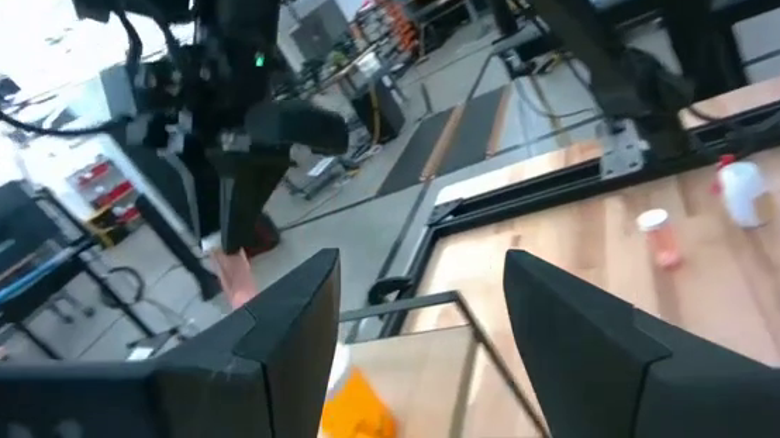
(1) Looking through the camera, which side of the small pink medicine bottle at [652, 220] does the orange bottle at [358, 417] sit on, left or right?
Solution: Left
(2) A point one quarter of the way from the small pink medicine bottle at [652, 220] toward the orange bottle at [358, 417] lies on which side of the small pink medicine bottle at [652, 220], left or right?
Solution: Left
